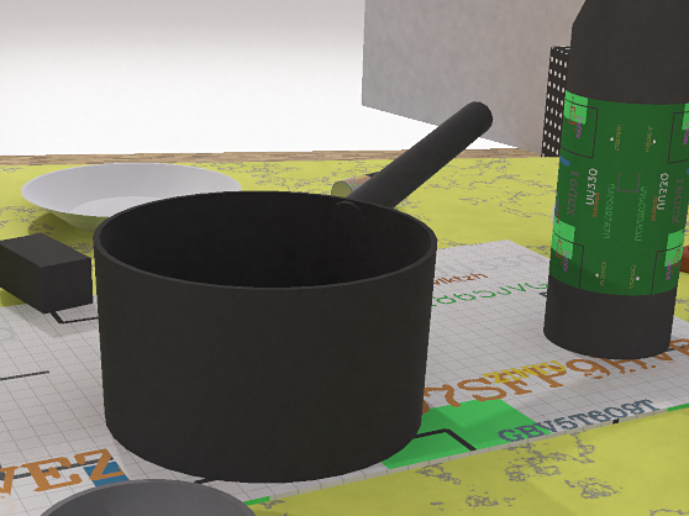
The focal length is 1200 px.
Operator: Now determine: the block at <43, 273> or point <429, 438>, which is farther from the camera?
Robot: block at <43, 273>
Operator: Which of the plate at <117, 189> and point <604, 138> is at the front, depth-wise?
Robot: point <604, 138>
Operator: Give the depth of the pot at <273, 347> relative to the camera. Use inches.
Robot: 20.7
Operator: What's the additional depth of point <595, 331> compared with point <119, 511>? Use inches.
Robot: 8.3
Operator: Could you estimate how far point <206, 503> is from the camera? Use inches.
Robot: 19.5
